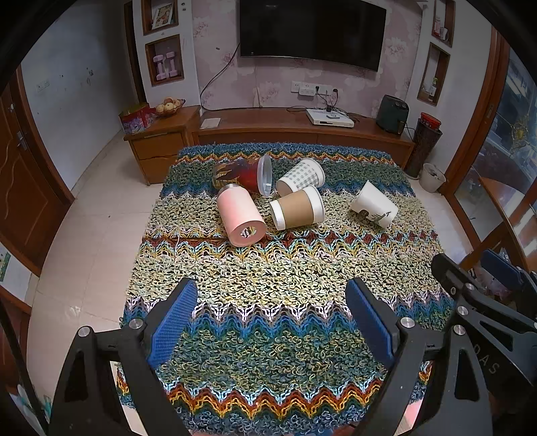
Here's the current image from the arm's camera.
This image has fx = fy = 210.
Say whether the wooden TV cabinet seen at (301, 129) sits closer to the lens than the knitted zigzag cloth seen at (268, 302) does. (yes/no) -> No.
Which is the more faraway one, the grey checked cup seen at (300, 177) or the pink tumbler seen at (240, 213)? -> The grey checked cup.
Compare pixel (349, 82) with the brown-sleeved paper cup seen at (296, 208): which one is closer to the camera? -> The brown-sleeved paper cup seen at (296, 208).
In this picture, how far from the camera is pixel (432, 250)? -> 35.2 cm.
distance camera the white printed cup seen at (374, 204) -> 35.5 cm.
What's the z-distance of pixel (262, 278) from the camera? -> 32.3 cm.
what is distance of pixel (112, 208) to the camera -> 128.2 cm.
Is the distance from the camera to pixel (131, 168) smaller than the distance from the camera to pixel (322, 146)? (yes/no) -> No.
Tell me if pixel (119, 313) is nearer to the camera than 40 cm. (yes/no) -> No.
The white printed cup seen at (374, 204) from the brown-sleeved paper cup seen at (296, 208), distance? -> 15.7 cm.
